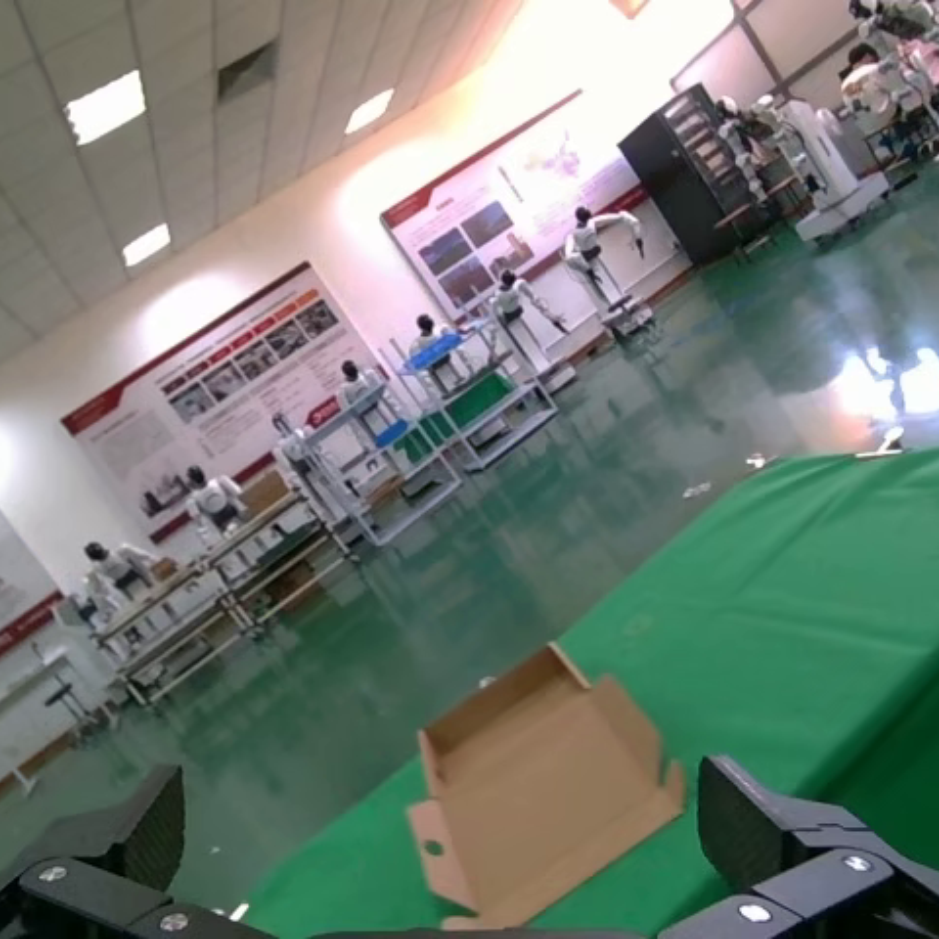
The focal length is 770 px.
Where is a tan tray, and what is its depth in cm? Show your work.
Position in the image: (548, 803)
Endpoints: (421, 861), (641, 708)
Span in the image = sqrt((641 - 421)**2 + (861 - 708)**2) = 268 px
Physical span ~ 29.7 cm
Depth = focal length * physical span / span in the image = 770 * 29.7 / 268 = 85.3 cm
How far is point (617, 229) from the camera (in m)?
9.109
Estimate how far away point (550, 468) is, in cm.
602.4
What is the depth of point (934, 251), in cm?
486.2
